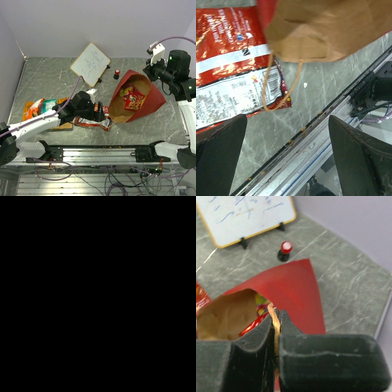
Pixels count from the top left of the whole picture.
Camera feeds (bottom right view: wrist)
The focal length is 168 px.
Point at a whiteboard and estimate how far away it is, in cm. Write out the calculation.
Position in the image: (244, 211)
Edges: (202, 219), (295, 219)
Size in pixels = 295 - 202 = 93 px
Actual size ≈ 30.3 cm
Depth = focal length * actual size / size in pixels = 168 * 30.3 / 93 = 54.7 cm
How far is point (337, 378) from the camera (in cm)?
4.1
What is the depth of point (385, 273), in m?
0.652
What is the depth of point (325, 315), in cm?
55.9
